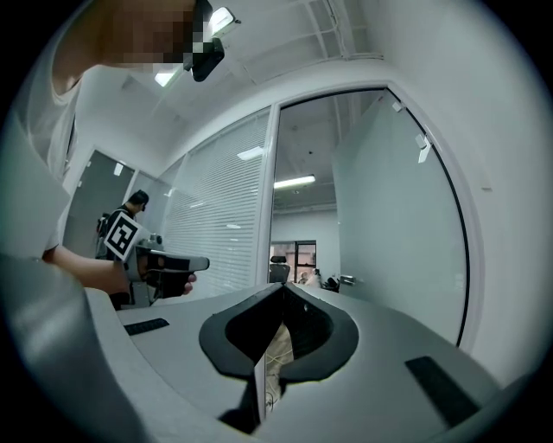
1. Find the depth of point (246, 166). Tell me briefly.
About 75.4 centimeters.
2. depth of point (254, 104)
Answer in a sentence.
That's 103.2 centimeters.
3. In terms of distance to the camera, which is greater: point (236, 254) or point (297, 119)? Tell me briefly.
Probably point (297, 119).
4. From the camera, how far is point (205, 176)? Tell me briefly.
94.8 centimeters, roughly.
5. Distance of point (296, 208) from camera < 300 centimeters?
no
